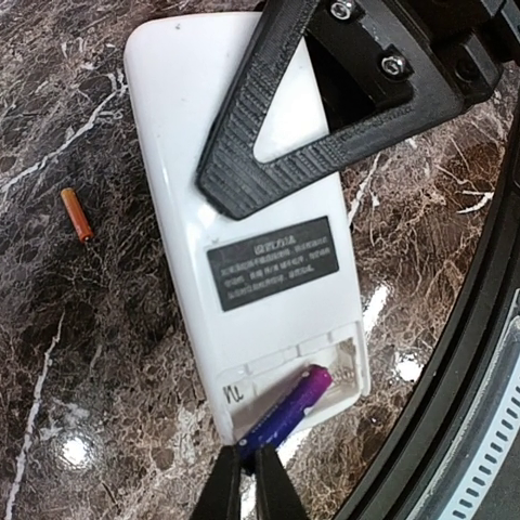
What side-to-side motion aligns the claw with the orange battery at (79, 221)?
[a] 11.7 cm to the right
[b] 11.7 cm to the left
[b]
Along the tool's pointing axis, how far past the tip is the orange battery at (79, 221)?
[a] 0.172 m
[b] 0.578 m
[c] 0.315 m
[a]
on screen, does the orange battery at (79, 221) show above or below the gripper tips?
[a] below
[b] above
[b]
